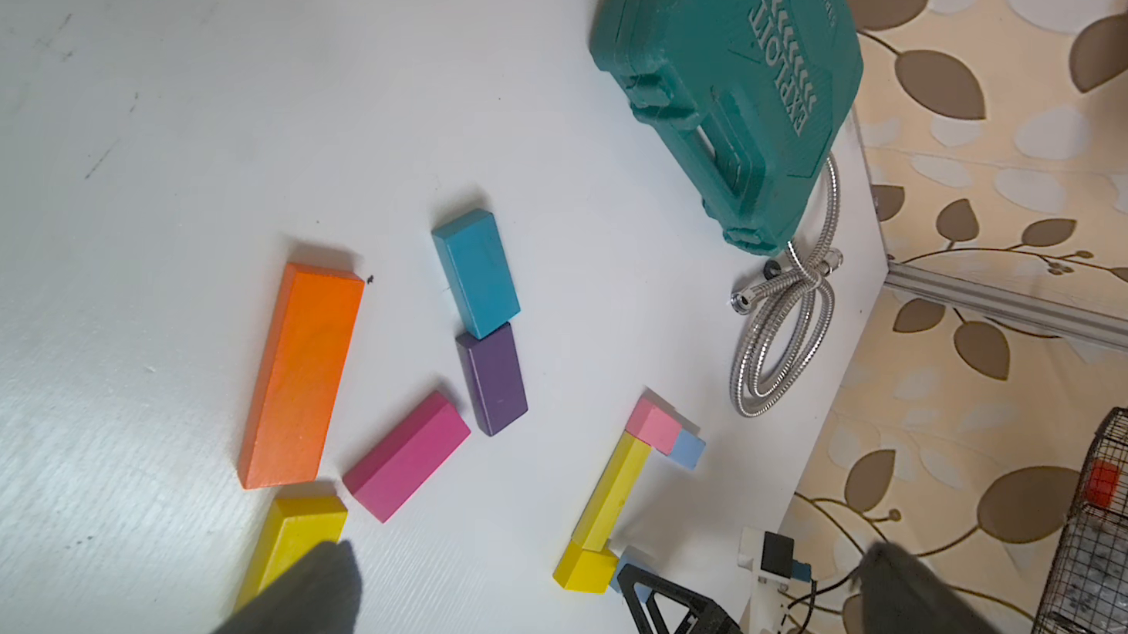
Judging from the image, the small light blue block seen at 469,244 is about 62 mm long.
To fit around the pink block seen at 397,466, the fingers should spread 31 mm.
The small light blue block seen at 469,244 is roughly 32 mm across.
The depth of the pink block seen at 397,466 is 264 mm.
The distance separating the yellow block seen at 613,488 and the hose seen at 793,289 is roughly 263 mm.
